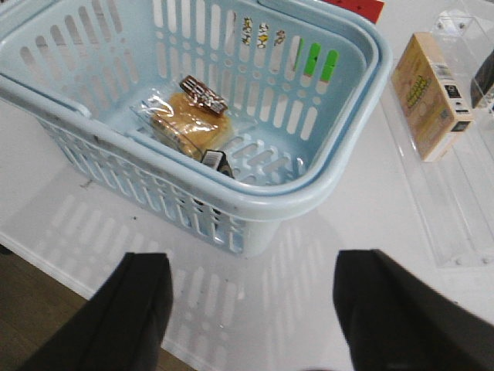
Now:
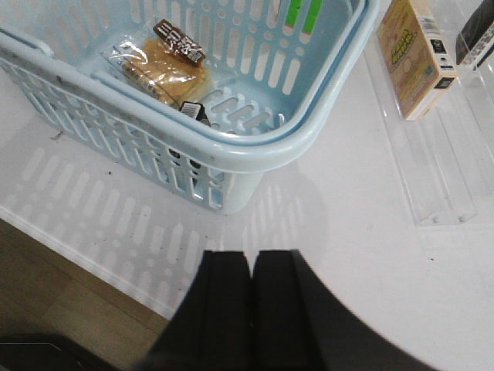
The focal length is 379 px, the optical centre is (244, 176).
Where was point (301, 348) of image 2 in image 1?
on the gripper
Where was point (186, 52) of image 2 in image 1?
[209, 104]
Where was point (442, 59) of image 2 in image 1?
[457, 103]
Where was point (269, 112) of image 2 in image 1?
[288, 156]
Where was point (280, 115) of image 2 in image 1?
[299, 159]
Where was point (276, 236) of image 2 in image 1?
[297, 280]
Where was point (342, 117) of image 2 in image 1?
[359, 160]
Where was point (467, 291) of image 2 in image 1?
out of view
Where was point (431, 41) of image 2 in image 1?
[446, 86]
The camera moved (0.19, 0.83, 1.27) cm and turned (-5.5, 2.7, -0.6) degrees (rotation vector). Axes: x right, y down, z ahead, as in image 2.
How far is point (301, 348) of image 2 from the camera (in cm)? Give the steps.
Same point in image 1: it moves with the camera, so can't triangulate
Depth ≈ 7.4 cm
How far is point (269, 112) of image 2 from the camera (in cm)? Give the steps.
Same point in image 1: (288, 156)
Lens distortion: small
Corrected for the turn = (288, 156) rotated by (5.5, -2.7, 0.6) degrees = (271, 120)
Parallax in y = 120 - 112 = 8 px, too small to triangulate
Depth ≈ 46.8 cm
